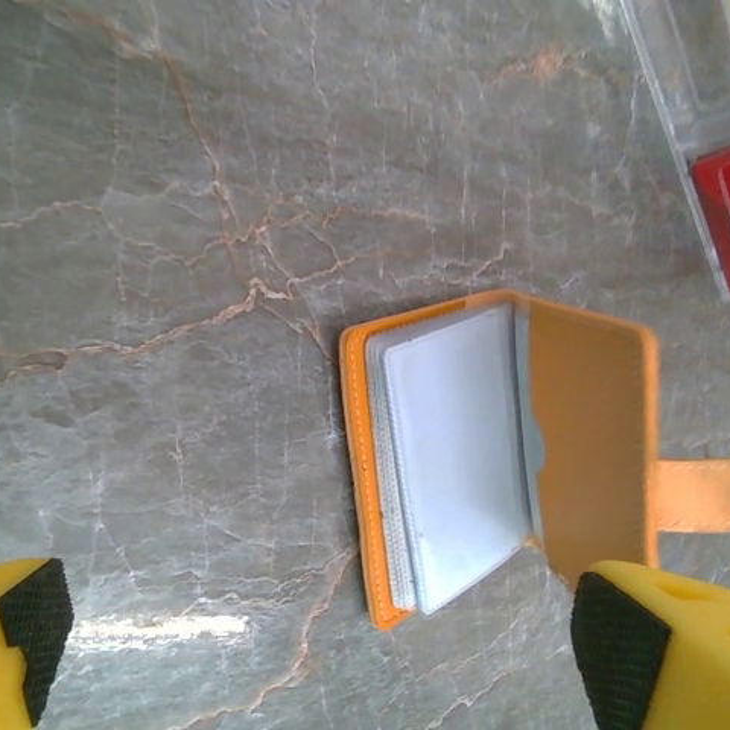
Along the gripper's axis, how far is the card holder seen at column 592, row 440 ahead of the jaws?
about 8.6 centimeters
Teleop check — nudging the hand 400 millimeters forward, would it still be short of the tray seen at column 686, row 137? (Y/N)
N
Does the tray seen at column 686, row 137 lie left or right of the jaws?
right
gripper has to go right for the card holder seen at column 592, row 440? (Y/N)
Y
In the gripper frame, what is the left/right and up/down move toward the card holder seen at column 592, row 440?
8.3 centimeters right, 2.7 centimeters down
